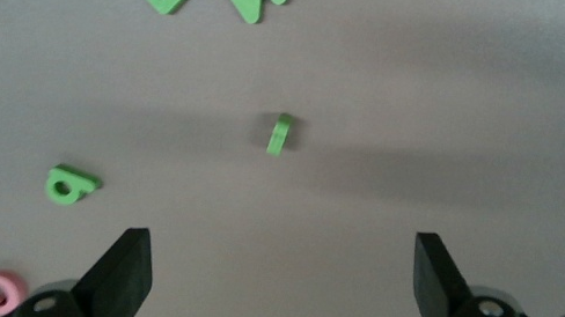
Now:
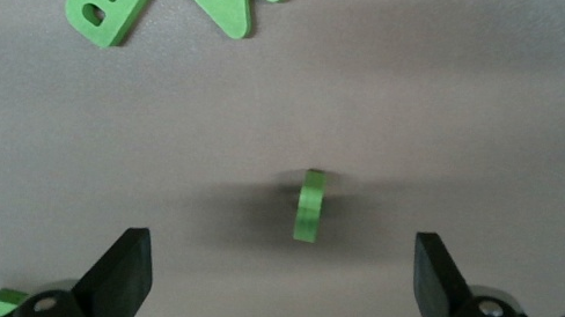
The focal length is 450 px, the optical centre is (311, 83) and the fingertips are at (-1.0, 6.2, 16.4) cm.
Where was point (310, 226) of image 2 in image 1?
[278, 146]
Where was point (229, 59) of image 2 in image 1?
[243, 35]
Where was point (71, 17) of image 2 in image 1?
out of view
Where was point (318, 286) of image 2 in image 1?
[276, 188]
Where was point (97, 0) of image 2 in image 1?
out of view
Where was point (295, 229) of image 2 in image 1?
[268, 147]
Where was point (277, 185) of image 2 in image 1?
[259, 120]
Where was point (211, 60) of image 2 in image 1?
[230, 33]
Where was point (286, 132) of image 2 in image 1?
[271, 87]
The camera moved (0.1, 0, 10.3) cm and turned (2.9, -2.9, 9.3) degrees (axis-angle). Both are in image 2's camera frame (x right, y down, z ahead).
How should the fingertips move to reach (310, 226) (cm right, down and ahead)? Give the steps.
Same point in image 1: (278, 146)
Lens distortion: small
With the camera's turn undone = (278, 146) rotated by (-2.9, 2.9, -9.3) degrees = (313, 172)
Shift in y = 172 - 226 = -54 px
Pixels from centre = 172 - 83 = 89 px
Depth = (focal length * move down - pixels from centre * move ahead) / shift = (450 * 0 - 89 * 10.3) / (-54) = (0 - 916.7) / (-54) = -916.7 / (-54) = 17.0 cm
Right of the camera = (x - centre x) * depth / focal length = (310 - 311) * 17.0 / 450 = 0.0 cm
Down from the camera = (y - centre y) * depth / focal length = (226 - 83) * 17.0 / 450 = 5.4 cm
From the fingertips = (right, down, depth) - fingertips = (0.0, 5.4, 17.0) - (-1.0, 6.2, 16.4) = (1.0, -0.8, 0.6) cm
Between the fingers? maybe
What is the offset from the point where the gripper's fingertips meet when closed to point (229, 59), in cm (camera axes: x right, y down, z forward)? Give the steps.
Same point in image 1: (243, 35)
Lens distortion: small
With the camera's turn undone = (243, 35) rotated by (-2.9, 2.9, -9.3) degrees = (261, 68)
Shift in x = 261 - 229 = 32 px
Pixels from centre = 261 - 311 = -50 px
Depth = (focal length * move right - pixels from centre * move ahead) / shift = (450 * 0.1 - (-50) * 10.3) / 32 = (45 - (-515)) / 32 = 560 / 32 = 17.5 cm
Right of the camera = (x - centre x) * depth / focal length = (229 - 311) * 17.5 / 450 = -3.2 cm
Down from the camera = (y - centre y) * depth / focal length = (59 - 83) * 17.5 / 450 = -0.9 cm
From the fingertips = (right, down, depth) - fingertips = (-3.2, -0.9, 17.5) - (-1.0, 6.2, 16.4) = (-2.2, -7.1, 1.1) cm
Between the fingers? no
